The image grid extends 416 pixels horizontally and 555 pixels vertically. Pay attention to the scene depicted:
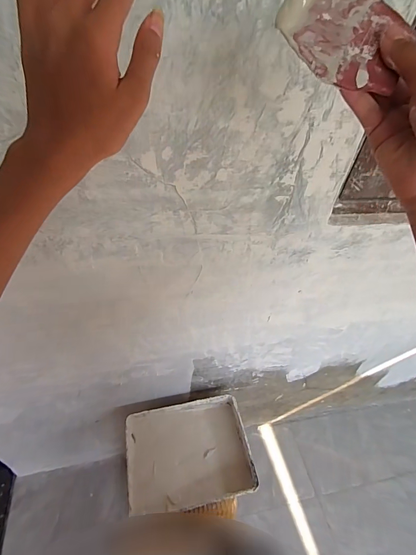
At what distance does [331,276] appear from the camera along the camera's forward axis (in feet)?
2.380

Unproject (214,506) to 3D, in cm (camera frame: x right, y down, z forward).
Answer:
(1.8, 64.7, 87.3)

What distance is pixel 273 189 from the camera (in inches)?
20.75

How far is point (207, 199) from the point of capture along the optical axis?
1.698ft

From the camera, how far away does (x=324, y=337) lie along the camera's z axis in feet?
3.091

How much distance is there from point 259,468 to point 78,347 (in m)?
1.019

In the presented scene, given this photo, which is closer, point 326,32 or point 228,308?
point 326,32

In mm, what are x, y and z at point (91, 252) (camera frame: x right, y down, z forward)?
(-208, -44, 552)

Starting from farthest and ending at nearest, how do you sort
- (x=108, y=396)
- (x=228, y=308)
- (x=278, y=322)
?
(x=108, y=396) > (x=278, y=322) > (x=228, y=308)

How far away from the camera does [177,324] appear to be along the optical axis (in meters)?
0.756

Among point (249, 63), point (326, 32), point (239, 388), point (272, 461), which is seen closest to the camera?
point (326, 32)

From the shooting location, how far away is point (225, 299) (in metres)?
0.721

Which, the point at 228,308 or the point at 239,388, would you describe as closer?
the point at 228,308

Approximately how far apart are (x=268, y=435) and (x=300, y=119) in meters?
1.358

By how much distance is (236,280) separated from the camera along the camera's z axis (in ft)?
2.226

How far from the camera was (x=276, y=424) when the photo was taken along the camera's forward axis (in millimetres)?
1444

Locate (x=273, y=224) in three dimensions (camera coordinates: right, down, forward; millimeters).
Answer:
(123, -101, 581)

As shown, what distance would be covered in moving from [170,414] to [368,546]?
0.956 m

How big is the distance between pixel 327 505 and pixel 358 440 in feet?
1.173

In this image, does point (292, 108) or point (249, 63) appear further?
point (292, 108)

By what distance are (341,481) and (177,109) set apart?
154.3 cm

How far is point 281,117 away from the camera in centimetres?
44.4

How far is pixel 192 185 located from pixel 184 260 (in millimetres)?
162
